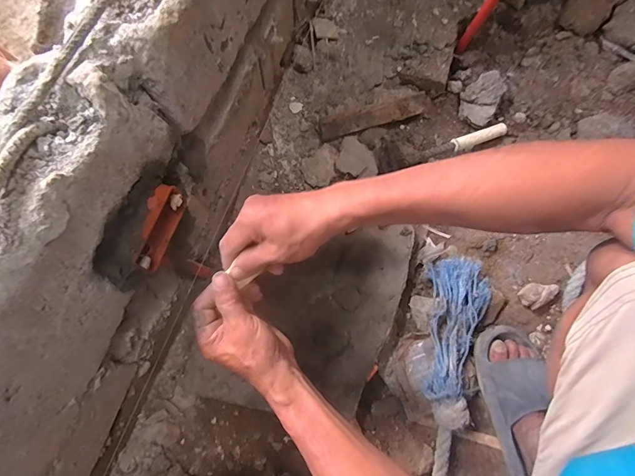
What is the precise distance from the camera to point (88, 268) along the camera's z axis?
1.202 feet

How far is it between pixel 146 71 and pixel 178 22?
0.060 metres

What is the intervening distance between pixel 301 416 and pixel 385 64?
2.315 ft

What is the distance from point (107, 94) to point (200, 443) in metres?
0.558

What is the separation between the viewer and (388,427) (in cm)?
65.4

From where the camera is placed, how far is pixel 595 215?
1.032ft

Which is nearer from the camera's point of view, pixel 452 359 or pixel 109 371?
pixel 109 371

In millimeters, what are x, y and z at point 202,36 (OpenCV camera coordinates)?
(-131, -230, 425)

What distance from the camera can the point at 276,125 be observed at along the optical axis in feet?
2.531

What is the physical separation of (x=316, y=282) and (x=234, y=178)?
24.5 cm

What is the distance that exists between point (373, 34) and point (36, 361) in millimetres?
797

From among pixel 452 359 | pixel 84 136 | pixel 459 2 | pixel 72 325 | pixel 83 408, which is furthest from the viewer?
pixel 459 2

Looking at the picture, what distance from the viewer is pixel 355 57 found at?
0.779 m

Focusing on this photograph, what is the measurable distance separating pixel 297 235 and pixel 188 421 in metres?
0.458

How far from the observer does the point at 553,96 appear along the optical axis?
0.790 m

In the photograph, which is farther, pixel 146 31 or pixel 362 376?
pixel 362 376

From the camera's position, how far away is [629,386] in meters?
0.306

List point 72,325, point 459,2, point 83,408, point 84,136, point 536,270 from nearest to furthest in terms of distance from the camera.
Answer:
1. point 84,136
2. point 72,325
3. point 83,408
4. point 536,270
5. point 459,2

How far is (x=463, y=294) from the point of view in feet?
2.201

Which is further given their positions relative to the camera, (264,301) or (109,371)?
(264,301)

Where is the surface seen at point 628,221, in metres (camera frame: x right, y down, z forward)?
(0.249, -0.013, 0.300)

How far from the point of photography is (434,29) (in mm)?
788

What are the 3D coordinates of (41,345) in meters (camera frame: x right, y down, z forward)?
(-0.249, 0.097, 0.337)
